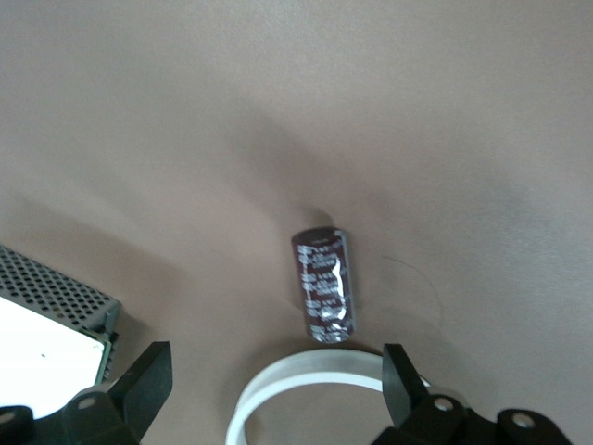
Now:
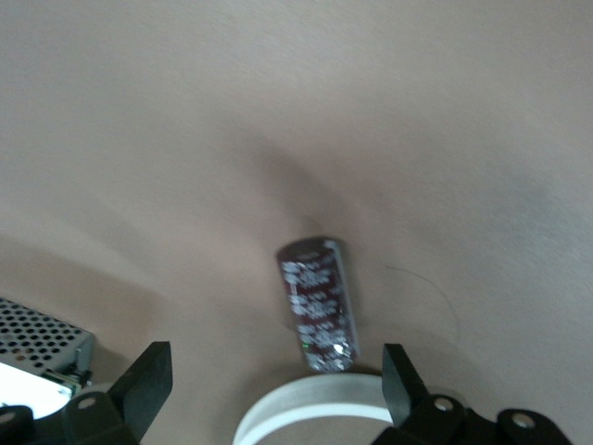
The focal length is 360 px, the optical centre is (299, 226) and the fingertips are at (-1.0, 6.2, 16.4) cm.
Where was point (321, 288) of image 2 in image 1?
[328, 269]
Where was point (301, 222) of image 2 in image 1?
[314, 214]
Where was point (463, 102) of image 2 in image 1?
[458, 122]
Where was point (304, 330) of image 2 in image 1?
[311, 304]
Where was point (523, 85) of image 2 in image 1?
[508, 112]
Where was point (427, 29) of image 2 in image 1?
[432, 59]
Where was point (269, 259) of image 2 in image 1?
[283, 242]
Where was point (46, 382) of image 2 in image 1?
[83, 337]
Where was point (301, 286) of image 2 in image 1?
[312, 267]
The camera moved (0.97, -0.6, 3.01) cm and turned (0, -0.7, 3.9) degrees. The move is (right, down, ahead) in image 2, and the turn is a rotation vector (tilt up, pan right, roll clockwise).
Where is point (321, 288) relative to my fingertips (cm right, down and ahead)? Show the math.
Same point in image 1: (328, 269)
Lens distortion: small
Corrected for the turn = (328, 269) rotated by (0, 0.7, -3.9) degrees = (335, 267)
Shift in y = 267 - 288 = -21 px
Pixels from centre = 267 - 226 = 41 px
Depth = (focal length * move down - pixels from centre * move ahead) / shift = (360 * (-0.6) - 41 * 3.01) / (-21) = (-216 - 123.41) / (-21) = -339.41 / (-21) = 16.2 cm
Right of the camera = (x - centre x) * depth / focal length = (321 - 299) * 16.2 / 360 = 1.0 cm
Down from the camera = (y - centre y) * depth / focal length = (288 - 226) * 16.2 / 360 = 2.8 cm
Offset = (right, down, depth) - fingertips = (1.0, 2.8, 16.2) - (-1.0, 6.2, 16.4) = (2.0, -3.4, -0.2) cm
Would closing now pinch that exact spot? no
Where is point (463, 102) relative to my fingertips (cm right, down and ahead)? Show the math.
Same point in image 1: (458, 122)
Lens distortion: small
Corrected for the turn = (458, 122) rotated by (0, 0.7, -3.9) degrees = (456, 111)
Shift in y = 111 - 102 = 9 px, too small to triangulate
Estimated depth ≈ 15.4 cm
Right of the camera = (x - centre x) * depth / focal length = (463 - 299) * 15.4 / 360 = 7.0 cm
Down from the camera = (y - centre y) * depth / focal length = (102 - 226) * 15.4 / 360 = -5.3 cm
Offset = (right, down, depth) - fingertips = (7.0, -5.3, 15.4) - (-1.0, 6.2, 16.4) = (8.0, -11.5, -1.0) cm
Would closing now pinch that exact spot? no
